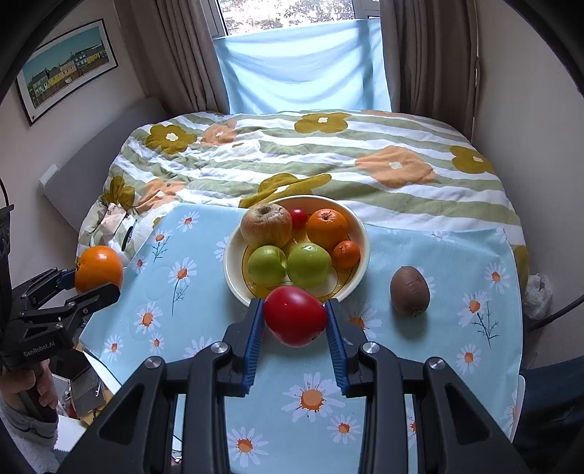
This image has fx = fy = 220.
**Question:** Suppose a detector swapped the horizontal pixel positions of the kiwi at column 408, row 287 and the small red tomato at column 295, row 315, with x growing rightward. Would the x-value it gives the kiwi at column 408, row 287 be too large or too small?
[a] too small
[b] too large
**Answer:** a

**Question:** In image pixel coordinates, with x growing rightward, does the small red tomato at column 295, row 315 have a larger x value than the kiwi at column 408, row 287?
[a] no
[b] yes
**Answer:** a

